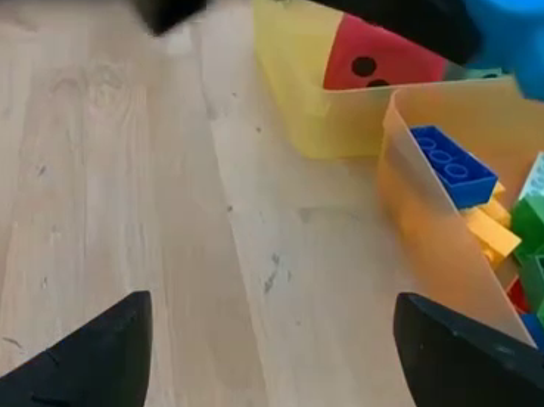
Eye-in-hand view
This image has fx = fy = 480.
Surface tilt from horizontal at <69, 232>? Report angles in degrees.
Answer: 0°
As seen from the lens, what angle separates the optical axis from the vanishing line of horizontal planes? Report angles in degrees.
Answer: 49°
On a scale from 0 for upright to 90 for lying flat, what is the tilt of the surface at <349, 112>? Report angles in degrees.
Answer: 5°
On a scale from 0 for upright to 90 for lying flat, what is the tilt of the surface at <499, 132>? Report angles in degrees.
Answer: 3°
